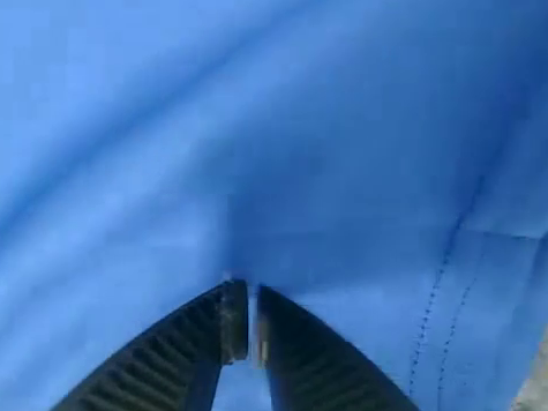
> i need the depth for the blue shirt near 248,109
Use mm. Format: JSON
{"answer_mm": 130}
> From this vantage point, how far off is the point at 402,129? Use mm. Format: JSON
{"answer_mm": 130}
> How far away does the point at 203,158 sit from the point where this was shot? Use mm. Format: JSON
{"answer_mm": 135}
